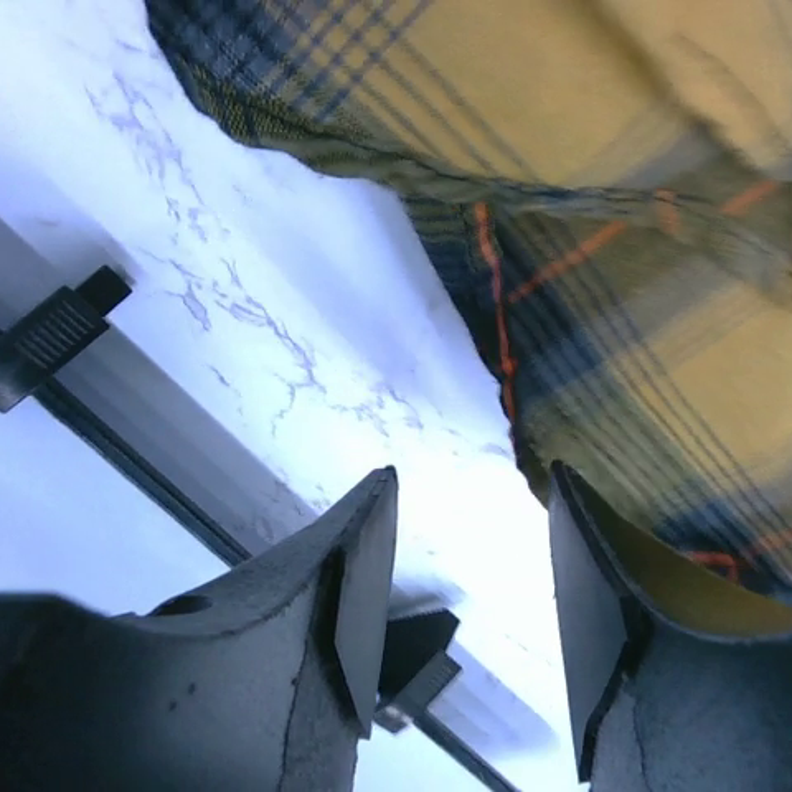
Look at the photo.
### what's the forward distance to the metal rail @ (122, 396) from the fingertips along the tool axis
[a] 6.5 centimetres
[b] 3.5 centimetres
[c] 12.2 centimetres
b

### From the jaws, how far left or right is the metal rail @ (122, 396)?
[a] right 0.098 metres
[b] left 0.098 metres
b

